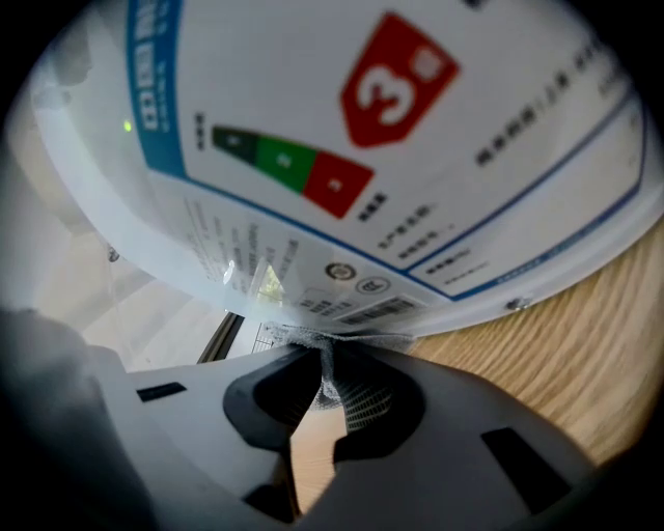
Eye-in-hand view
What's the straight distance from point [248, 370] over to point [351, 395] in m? Around 0.06 m.
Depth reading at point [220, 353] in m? Around 0.44 m.
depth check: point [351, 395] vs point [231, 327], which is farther Point [231, 327].
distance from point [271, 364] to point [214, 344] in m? Around 0.60 m.
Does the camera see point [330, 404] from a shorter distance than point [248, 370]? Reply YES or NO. NO.
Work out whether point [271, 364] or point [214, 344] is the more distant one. Point [214, 344].
